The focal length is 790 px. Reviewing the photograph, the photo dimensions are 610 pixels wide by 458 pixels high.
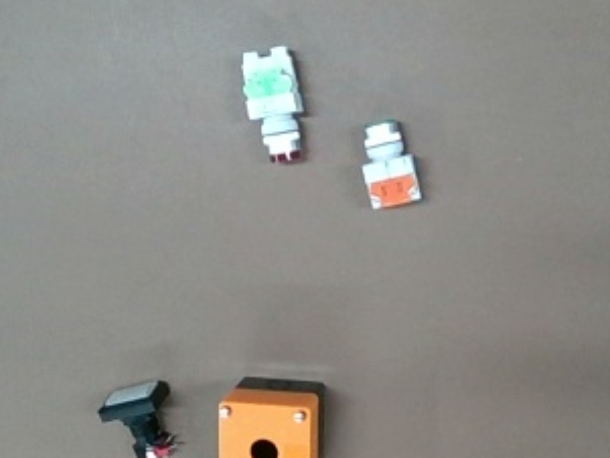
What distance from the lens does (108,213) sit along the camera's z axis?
664 millimetres

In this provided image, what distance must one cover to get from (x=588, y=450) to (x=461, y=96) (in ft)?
0.996

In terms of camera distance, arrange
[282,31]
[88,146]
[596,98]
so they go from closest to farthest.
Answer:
1. [596,98]
2. [282,31]
3. [88,146]

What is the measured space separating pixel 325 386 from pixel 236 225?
0.493 ft

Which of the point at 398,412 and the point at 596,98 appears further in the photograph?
the point at 398,412

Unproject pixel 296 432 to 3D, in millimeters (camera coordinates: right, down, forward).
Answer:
(-6, 155, 593)

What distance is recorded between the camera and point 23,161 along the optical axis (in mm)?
672

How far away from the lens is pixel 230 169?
2.098ft

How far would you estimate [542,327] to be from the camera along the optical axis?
0.606 m

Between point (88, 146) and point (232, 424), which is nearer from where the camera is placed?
point (232, 424)

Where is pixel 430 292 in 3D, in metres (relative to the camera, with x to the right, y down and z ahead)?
(0.101, 0.051, 0.620)

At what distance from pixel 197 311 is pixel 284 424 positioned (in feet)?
0.417

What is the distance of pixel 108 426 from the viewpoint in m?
0.690

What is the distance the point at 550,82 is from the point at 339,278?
8.76 inches

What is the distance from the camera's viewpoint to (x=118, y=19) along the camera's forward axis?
641mm

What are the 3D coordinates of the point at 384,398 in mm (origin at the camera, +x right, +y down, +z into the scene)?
(66, 140, 639)

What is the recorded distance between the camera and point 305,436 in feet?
1.941

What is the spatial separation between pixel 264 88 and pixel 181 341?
222mm

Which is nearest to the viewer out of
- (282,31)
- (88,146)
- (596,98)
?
(596,98)

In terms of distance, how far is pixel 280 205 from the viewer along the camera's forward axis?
635mm

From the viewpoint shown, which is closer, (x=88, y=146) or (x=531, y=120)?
(x=531, y=120)

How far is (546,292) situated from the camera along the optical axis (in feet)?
1.975

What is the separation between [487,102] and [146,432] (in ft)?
1.261
